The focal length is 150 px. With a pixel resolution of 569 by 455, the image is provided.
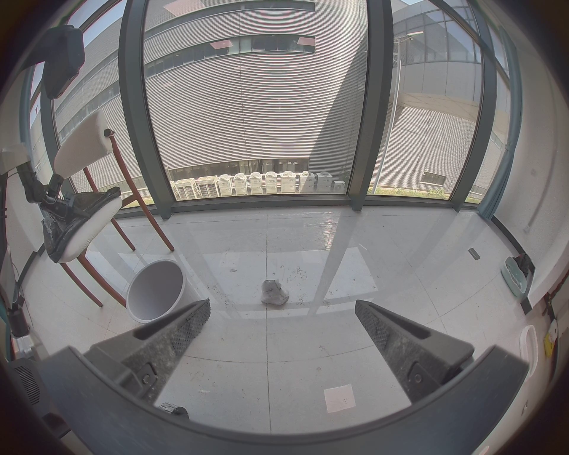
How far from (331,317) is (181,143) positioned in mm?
1312

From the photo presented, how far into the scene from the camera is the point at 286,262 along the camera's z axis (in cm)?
75.2

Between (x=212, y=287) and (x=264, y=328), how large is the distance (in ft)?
0.985

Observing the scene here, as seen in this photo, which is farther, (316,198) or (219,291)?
(316,198)

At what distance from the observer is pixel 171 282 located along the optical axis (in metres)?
0.494

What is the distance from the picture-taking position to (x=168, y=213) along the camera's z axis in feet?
3.305

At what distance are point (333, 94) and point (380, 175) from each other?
2.373ft

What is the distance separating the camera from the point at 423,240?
2.787 feet

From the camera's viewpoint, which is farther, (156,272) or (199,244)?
(199,244)

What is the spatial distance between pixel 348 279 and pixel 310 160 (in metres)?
0.796

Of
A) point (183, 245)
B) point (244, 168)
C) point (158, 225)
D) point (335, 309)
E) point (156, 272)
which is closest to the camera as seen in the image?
point (156, 272)

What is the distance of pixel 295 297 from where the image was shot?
61.1 cm

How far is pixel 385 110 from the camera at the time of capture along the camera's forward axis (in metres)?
0.648

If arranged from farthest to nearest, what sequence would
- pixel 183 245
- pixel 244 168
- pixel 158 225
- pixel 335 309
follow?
1. pixel 244 168
2. pixel 183 245
3. pixel 158 225
4. pixel 335 309

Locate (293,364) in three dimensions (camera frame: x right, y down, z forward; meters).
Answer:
(0.033, 0.462, 0.413)

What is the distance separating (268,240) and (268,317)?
426mm

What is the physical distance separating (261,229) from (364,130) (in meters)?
0.920

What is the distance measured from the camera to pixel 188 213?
106.6cm

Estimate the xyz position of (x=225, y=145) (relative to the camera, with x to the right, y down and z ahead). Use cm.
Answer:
(-37.9, -54.0, 89.9)

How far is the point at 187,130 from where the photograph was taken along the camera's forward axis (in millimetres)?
802

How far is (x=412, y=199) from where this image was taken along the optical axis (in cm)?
120.5

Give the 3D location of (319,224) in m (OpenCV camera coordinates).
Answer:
(0.227, -0.021, 0.977)

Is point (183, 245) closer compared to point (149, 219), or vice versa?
point (149, 219)
